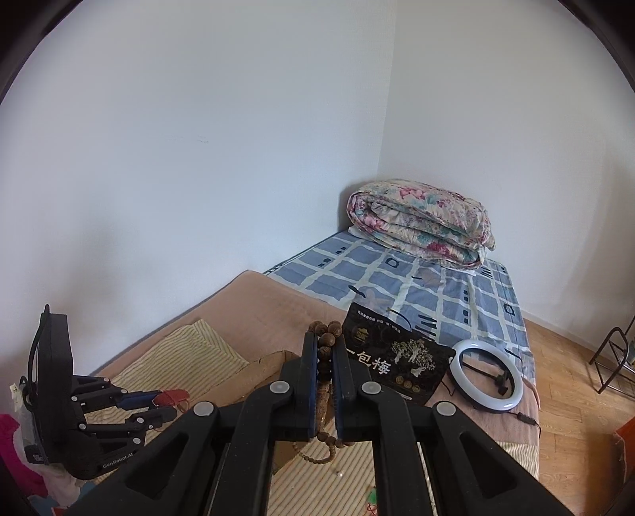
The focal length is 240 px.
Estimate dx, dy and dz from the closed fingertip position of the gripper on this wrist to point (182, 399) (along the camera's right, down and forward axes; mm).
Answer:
(-148, 97, 79)

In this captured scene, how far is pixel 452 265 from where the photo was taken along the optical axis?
3.448ft

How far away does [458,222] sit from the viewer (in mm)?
932

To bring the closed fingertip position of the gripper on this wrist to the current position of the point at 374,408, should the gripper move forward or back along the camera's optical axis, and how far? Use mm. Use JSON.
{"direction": "back", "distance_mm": 62}

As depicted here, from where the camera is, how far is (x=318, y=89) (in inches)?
27.56

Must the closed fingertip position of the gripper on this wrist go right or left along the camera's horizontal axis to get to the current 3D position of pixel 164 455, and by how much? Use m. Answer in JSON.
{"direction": "left", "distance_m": 0.043}

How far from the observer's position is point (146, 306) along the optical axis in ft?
1.57

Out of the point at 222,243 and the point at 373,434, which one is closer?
the point at 373,434

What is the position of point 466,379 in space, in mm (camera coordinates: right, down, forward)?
(334, 235, 447)

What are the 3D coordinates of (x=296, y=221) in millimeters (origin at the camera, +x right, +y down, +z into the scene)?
(-90, -211, 929)

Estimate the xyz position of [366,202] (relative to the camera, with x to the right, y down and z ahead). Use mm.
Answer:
(229, -354, 1134)

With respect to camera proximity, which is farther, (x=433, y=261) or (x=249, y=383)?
(x=433, y=261)

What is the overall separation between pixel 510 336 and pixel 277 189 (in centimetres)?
97.6

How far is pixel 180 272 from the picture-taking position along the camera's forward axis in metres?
0.55

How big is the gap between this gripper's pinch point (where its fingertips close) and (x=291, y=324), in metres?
0.50

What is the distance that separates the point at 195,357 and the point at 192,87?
23.35 inches

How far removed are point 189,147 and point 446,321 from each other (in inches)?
34.47

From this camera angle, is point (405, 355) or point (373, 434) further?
point (405, 355)

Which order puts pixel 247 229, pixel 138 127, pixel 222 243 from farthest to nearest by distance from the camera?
pixel 247 229 → pixel 222 243 → pixel 138 127

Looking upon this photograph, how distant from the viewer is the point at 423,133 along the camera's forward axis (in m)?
1.24

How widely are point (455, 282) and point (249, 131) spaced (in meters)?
0.97

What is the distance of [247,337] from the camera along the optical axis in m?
0.55

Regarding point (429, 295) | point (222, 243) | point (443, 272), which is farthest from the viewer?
point (443, 272)

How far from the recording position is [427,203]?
0.99m

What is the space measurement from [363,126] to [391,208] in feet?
1.59

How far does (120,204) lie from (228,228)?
33.0 centimetres

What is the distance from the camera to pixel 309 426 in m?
0.06
